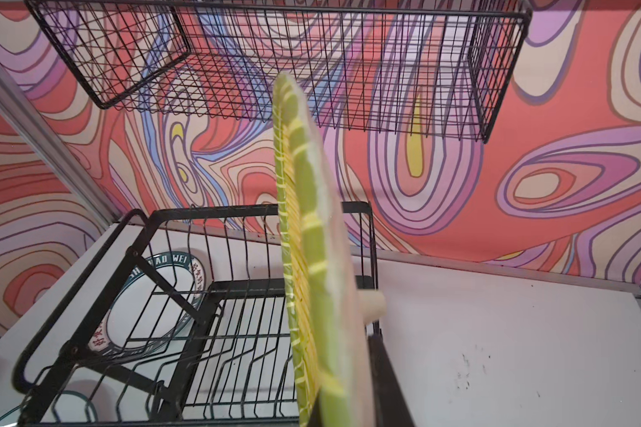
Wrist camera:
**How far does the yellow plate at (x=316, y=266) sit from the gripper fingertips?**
4.3 cm.

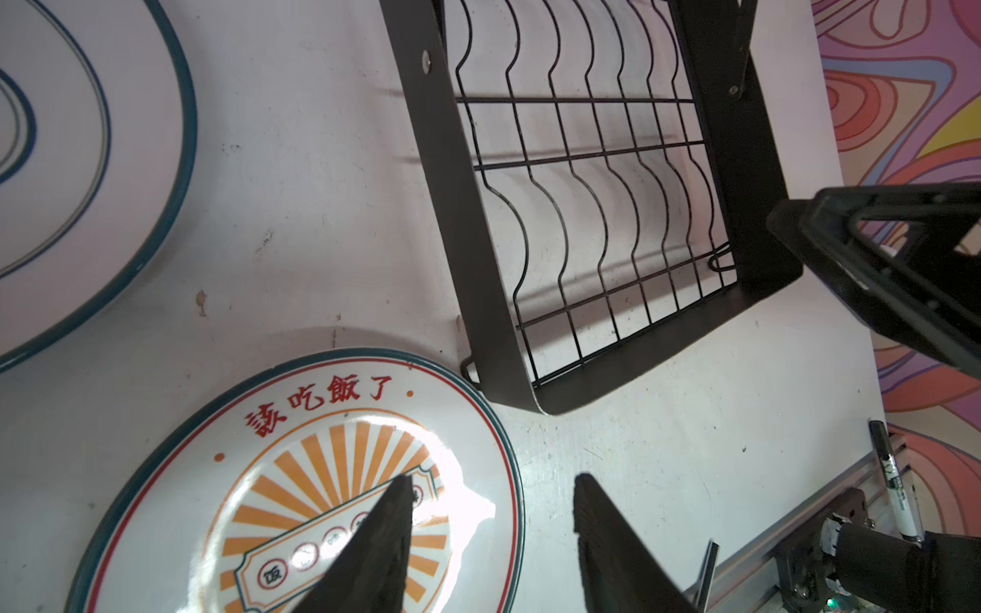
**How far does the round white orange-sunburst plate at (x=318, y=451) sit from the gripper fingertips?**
11.2 cm.

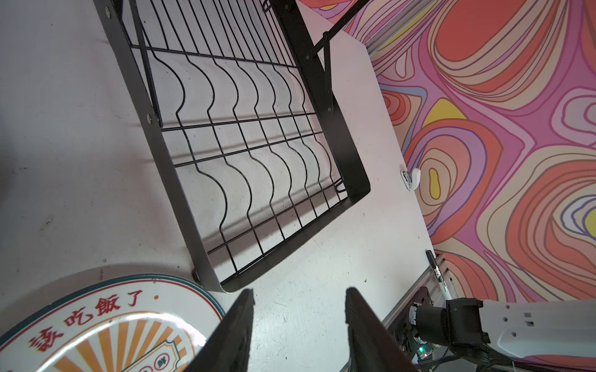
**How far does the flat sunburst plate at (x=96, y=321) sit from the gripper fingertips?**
17.7 cm.

